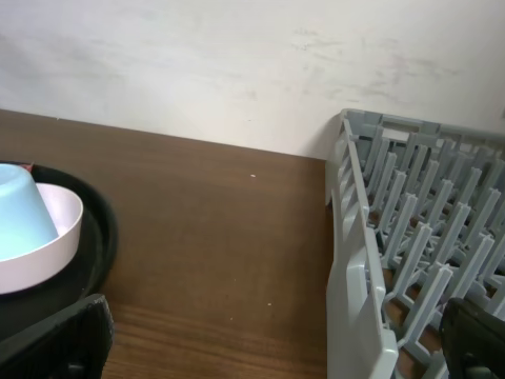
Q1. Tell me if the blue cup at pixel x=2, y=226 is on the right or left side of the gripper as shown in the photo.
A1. left

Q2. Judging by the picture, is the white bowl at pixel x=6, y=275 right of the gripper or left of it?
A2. left

